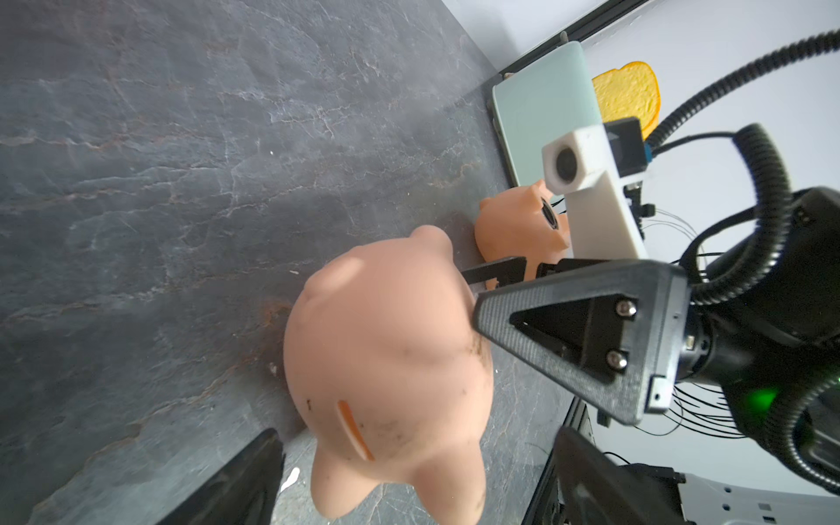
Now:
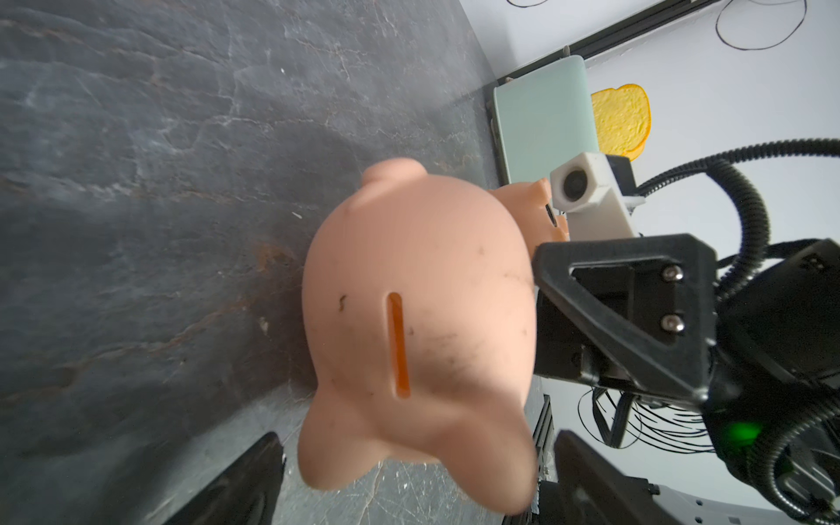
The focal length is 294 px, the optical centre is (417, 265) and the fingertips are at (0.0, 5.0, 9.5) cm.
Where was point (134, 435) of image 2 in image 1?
[184, 465]
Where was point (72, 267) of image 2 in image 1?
[131, 354]
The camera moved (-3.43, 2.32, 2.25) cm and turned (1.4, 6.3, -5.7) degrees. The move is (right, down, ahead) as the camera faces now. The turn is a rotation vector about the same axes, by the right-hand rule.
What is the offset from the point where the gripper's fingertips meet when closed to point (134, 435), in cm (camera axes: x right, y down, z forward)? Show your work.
Same point in image 1: (184, 465)
Lens distortion: small
Corrected for the turn = (184, 465) rotated by (-1.4, -6.3, 5.7) degrees = (99, 469)
Parallax in x = 99 - 134 = -35 px
Pixels from centre = 99 - 417 = -318 px
Depth = (focal length · move right - pixels from centre · move ahead) / parallax = (294 · (-3.43) - (-318) · 2.25) / (-35) = (-1008.42 - (-715.5)) / (-35) = -292.92 / (-35) = 8.4 cm
Right of the camera ≈ -8.1 cm
Down from the camera ≈ 4.6 cm
Offset = (right, down, depth) - fingertips = (-8.1, 4.6, 8.4) - (0.0, 5.0, 9.5) = (-8.1, -0.4, -1.1) cm
Between the fingers? no
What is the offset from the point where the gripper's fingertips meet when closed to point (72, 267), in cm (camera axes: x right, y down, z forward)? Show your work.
Same point in image 1: (131, 354)
Lens distortion: small, but non-square pixels can throw off triangulation
Depth ≈ 8.0 cm
Right of the camera = (x - centre x) · depth / focal length = (72 - 417) · 8.0 / 294 = -9.4 cm
Down from the camera = (y - centre y) · depth / focal length = (267 - 265) · 8.0 / 294 = 0.1 cm
Offset = (right, down, depth) - fingertips = (-9.4, 0.1, 8.0) - (0.0, 5.0, 9.5) = (-9.4, -4.9, -1.5) cm
Between the fingers? no
